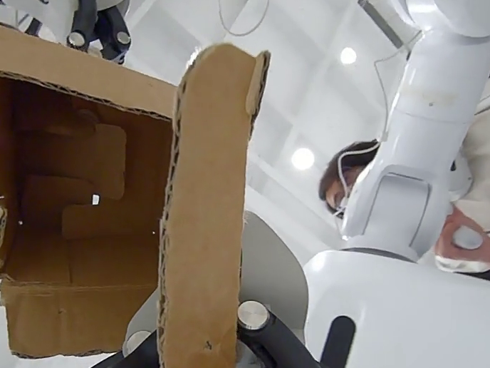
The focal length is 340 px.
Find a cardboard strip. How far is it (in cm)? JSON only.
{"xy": [213, 120], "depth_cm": 8.1}
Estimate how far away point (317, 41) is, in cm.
448.5
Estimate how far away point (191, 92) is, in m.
0.079
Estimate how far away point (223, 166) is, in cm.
8.2
